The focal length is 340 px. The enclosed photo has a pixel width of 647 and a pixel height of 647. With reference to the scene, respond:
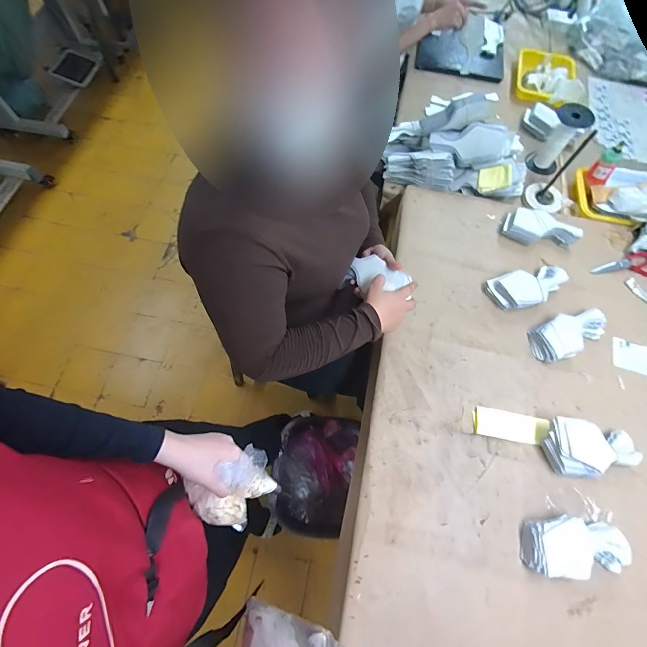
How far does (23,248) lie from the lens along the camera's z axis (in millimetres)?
1542

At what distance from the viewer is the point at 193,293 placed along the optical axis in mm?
1529

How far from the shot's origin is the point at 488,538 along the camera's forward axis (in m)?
0.64

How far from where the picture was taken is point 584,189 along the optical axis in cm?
98.6

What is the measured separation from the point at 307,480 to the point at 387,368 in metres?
0.47

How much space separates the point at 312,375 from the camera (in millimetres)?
912

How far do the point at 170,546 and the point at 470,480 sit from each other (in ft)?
1.79

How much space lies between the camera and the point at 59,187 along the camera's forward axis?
168.2cm

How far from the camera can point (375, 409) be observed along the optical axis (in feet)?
2.37

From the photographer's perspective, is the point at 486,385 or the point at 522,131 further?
the point at 522,131

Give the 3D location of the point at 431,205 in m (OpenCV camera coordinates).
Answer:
(0.290, -0.317, 0.925)

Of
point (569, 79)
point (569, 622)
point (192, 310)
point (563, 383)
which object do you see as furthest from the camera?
point (192, 310)

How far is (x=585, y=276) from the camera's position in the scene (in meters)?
0.86

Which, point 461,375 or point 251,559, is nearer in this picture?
point 461,375

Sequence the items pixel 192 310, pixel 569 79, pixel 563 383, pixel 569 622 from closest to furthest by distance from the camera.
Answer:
1. pixel 569 622
2. pixel 563 383
3. pixel 569 79
4. pixel 192 310

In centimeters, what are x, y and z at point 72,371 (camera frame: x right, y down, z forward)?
(-98.0, 18.9, 134.6)

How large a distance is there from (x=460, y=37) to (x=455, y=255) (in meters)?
0.84

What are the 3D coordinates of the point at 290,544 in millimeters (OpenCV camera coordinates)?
(-118, 778, 1212)

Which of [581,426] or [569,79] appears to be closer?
[581,426]

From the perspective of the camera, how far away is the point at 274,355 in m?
0.61

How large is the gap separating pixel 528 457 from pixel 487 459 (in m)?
0.08

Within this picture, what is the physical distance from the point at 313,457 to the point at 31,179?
180.2cm

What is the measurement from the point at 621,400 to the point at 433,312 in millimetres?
436
